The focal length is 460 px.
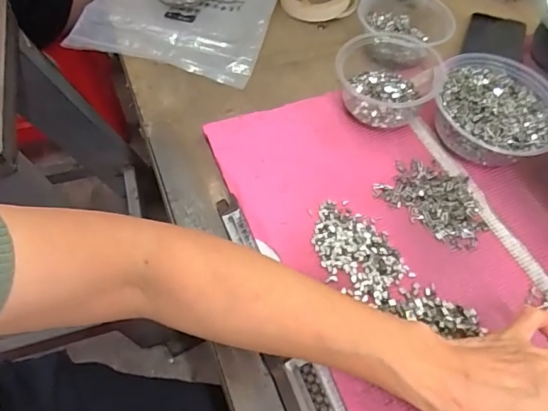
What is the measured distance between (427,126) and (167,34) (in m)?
0.339

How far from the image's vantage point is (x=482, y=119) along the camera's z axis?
0.451m

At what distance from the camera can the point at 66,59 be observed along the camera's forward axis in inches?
40.81

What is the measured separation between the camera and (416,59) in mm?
541

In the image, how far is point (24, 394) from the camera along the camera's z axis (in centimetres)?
50.8

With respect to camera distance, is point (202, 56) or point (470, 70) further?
point (202, 56)

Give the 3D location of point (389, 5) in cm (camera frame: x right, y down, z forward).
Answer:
(15.0, -26.0, 56.5)

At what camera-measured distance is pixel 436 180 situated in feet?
1.541

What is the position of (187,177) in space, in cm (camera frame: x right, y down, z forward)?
(-9.1, -3.1, 48.0)

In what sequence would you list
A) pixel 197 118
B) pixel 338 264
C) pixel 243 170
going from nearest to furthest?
pixel 338 264
pixel 243 170
pixel 197 118

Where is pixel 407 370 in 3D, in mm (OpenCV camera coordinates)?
(85, 102, 303)

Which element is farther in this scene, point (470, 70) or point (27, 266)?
point (470, 70)

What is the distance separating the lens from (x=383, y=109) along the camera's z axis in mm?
484

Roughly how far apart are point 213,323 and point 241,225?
5.14 inches

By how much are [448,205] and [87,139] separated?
763 millimetres

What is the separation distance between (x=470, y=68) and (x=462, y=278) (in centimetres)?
22.7

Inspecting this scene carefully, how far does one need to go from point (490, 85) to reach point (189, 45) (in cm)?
36.0

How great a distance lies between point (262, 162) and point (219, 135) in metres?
0.055

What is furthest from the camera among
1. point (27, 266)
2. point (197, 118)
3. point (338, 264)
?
point (197, 118)

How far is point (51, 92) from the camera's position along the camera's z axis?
803 mm

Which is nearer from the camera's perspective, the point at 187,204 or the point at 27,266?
the point at 27,266

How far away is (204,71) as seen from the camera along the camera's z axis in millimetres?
540

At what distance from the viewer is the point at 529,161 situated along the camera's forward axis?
47.8 cm
